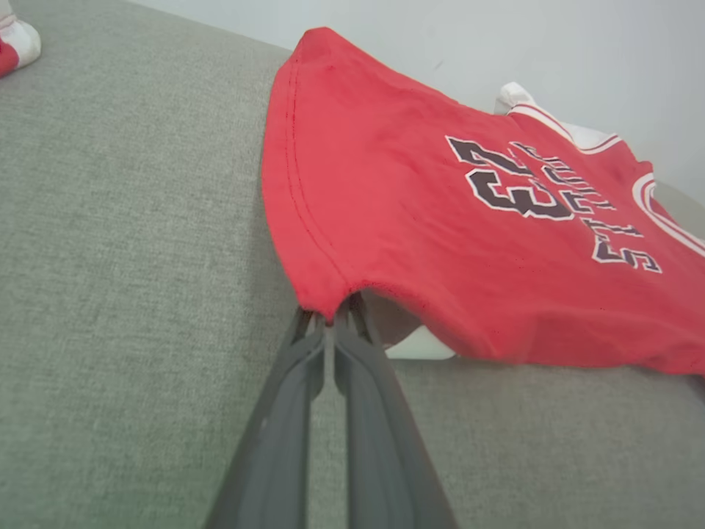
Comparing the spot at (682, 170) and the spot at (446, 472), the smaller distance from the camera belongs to the spot at (446, 472).
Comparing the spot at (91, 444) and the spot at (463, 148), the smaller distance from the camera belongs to the spot at (91, 444).
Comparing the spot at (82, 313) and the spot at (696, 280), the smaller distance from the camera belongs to the spot at (82, 313).
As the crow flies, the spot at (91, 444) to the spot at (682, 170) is 39 inches.
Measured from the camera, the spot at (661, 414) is 8 inches away.
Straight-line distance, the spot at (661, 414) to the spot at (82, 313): 11 inches.
